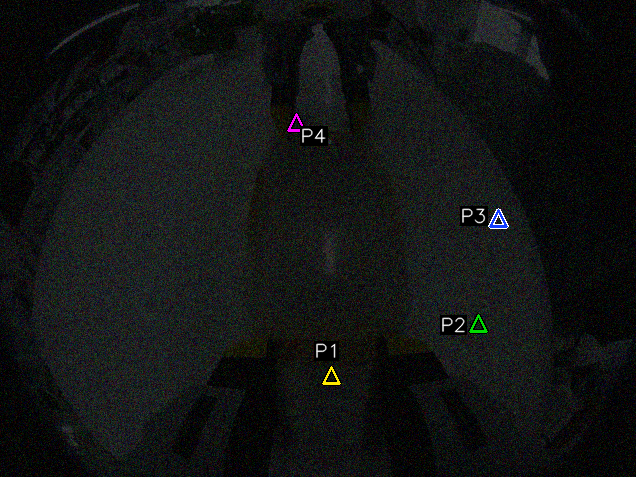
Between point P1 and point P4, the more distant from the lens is point P4.
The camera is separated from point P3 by 6 inches.
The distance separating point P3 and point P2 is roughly 4 inches.
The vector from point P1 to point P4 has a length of 10 inches.
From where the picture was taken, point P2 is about 5 inches away.
